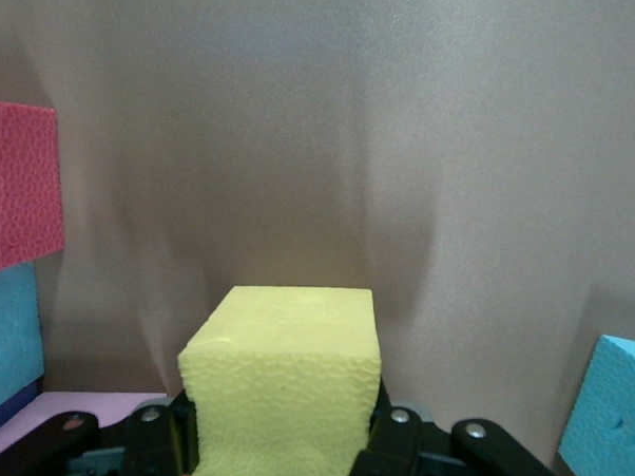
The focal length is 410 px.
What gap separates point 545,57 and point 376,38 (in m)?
0.064

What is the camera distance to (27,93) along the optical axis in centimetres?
16.7

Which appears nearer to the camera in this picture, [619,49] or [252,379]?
[252,379]

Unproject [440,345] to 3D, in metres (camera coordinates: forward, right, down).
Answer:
(0.177, 0.053, 0.047)

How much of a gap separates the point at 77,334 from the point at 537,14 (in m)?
0.233

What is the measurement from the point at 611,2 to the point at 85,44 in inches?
7.87

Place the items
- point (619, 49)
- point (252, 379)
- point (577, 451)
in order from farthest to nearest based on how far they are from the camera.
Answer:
point (577, 451) → point (619, 49) → point (252, 379)

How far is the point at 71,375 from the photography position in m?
0.191

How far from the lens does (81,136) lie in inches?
6.66

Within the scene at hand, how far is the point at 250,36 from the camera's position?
0.157 m

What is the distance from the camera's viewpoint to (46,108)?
0.165 meters

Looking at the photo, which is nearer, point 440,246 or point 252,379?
point 252,379

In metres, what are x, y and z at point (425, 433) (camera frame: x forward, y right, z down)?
(0.110, 0.029, 0.053)

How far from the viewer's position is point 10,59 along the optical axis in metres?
0.165

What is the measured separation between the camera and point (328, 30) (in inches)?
6.11

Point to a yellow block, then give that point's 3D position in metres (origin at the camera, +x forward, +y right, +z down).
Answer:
(284, 376), at (0.119, -0.010, 0.040)

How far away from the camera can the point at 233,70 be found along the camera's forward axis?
0.160 meters

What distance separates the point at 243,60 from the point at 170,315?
0.369 feet
